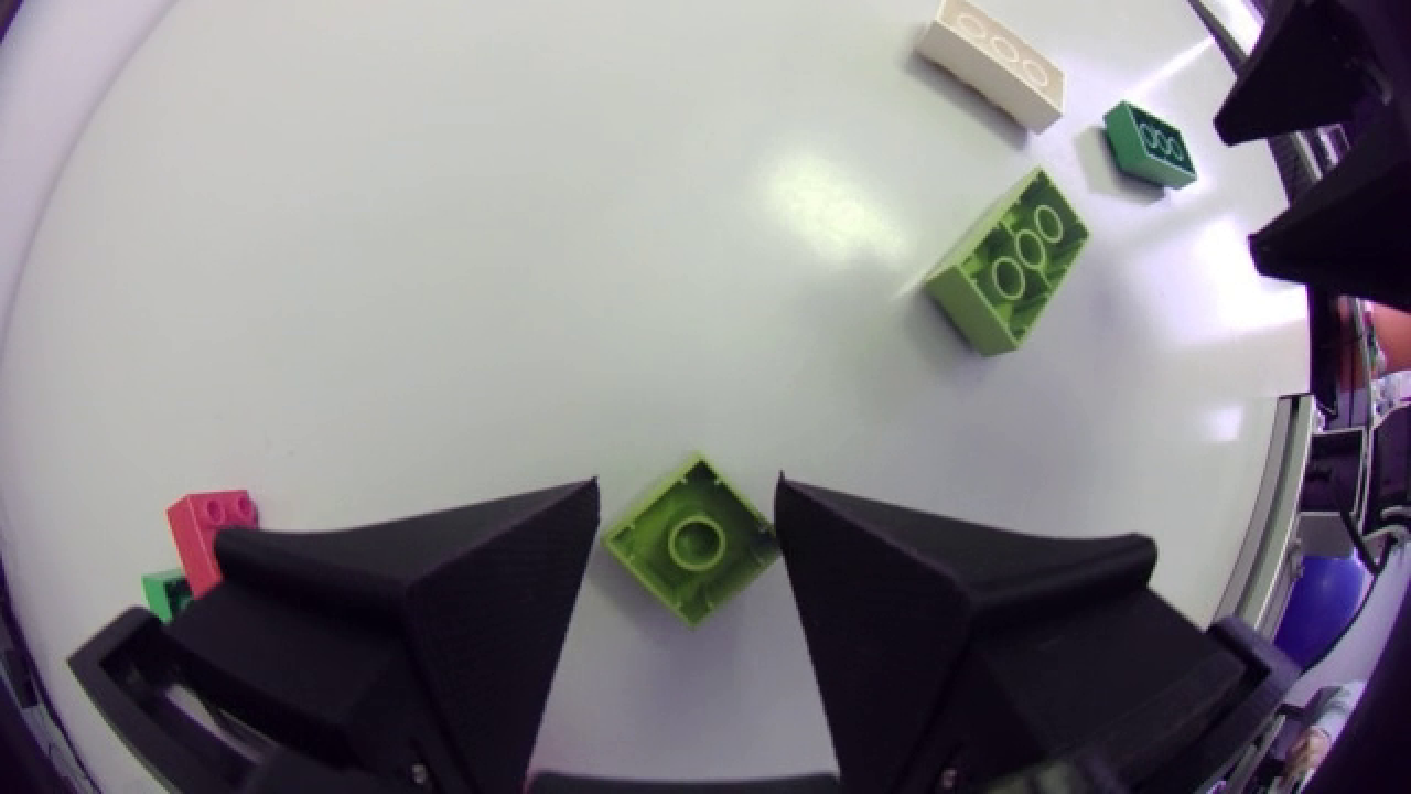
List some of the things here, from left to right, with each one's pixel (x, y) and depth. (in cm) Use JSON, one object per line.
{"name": "lime green toy brick", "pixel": [693, 541], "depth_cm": 11.4}
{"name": "white toy brick", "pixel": [979, 51], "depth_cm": 13.6}
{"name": "lime green toy brick", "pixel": [997, 283], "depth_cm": 12.3}

